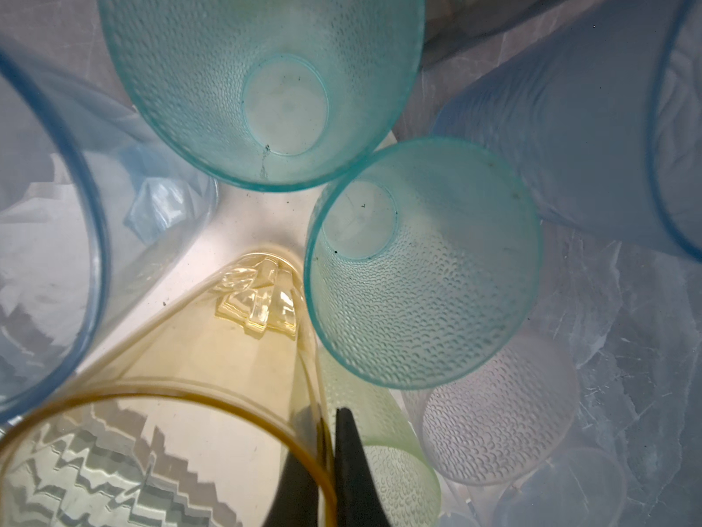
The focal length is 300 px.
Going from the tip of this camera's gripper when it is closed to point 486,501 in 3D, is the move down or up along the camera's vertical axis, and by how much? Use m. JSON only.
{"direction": "down", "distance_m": 0.169}

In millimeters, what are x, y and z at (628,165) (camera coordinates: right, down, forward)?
(69, -23, 78)

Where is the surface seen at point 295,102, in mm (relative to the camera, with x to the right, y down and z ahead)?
(-34, -92, 176)

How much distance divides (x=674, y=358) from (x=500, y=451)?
0.276m

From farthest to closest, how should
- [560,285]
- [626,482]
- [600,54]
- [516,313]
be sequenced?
1. [626,482]
2. [560,285]
3. [516,313]
4. [600,54]

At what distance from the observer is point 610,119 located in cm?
7.9

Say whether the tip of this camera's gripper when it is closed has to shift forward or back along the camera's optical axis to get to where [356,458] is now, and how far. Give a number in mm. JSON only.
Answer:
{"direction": "back", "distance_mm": 22}

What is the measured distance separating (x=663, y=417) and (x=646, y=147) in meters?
0.378

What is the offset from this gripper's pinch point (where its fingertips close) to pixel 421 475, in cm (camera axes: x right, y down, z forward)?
(3.9, 4.3, 4.6)

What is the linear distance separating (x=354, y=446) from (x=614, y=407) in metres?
0.345

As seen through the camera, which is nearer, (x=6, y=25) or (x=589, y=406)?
(x=6, y=25)

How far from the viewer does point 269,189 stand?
0.081m

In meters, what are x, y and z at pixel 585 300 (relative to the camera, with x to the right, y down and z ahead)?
(0.196, 0.028, 0.263)

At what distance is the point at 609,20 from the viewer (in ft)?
0.263

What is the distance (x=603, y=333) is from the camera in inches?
10.87

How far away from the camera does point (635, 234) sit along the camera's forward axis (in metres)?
0.090

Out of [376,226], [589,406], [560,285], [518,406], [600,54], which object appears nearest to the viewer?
[600,54]

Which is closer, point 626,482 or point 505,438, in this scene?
point 505,438

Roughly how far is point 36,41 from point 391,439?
0.880 feet

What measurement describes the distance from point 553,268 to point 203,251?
0.266m

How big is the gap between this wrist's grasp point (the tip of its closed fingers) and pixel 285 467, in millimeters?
26

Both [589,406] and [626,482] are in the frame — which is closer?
[589,406]

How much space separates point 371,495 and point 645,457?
42.0cm

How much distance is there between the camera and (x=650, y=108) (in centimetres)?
7.1

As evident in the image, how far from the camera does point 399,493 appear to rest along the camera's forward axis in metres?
0.141

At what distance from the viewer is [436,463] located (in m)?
0.141

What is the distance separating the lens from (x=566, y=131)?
9.2 centimetres
